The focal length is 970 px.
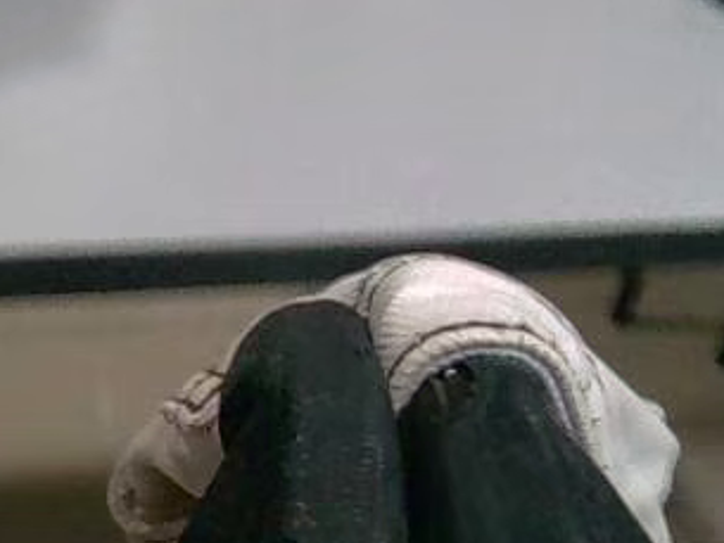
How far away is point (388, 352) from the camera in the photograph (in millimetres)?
82

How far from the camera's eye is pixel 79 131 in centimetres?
27.1

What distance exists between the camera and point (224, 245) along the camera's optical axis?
23.2 cm

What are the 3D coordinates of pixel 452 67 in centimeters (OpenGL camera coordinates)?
(3.1, 7.0, -33.7)

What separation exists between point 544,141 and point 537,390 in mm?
233

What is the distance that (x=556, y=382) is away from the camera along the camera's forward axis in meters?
0.083

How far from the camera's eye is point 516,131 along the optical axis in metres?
0.306

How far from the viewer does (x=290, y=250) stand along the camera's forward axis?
23.8cm

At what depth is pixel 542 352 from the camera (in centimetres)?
8.5

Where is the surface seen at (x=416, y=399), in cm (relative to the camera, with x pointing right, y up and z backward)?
(0.4, -1.0, -7.8)

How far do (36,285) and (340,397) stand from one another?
170mm

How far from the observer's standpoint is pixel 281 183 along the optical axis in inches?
10.35

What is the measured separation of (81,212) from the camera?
0.788 ft

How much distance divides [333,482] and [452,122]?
250 millimetres

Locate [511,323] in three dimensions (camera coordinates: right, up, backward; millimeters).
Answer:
(13, -5, -87)
